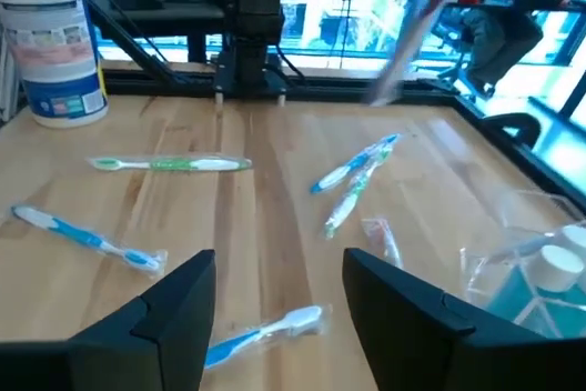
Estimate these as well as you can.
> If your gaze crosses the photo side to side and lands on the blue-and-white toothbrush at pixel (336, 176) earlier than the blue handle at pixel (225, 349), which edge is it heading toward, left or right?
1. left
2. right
1
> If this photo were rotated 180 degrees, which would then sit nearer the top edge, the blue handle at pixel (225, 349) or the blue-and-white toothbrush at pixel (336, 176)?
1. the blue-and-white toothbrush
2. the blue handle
2
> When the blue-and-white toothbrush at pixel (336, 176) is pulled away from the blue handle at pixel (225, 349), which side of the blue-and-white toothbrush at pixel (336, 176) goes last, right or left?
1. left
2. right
1
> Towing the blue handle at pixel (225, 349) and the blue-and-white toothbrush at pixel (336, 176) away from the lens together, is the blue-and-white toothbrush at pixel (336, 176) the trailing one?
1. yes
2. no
2
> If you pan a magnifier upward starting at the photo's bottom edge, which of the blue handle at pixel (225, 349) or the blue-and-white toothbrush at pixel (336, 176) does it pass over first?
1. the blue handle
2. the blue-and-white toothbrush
1
